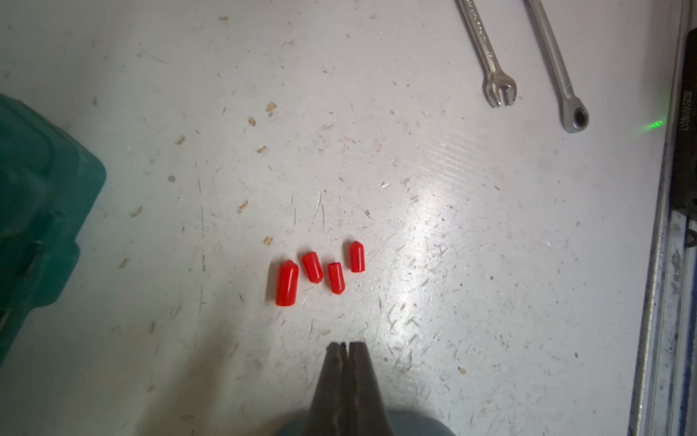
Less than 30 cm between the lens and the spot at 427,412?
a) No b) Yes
b)
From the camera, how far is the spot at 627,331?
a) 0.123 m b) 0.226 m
b)
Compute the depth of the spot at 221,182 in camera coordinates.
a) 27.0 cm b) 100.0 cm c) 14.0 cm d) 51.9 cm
c)
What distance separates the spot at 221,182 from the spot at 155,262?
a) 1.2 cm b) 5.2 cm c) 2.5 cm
b)
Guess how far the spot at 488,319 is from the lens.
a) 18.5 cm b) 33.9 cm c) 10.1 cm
a)
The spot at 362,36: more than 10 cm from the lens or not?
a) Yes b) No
a)
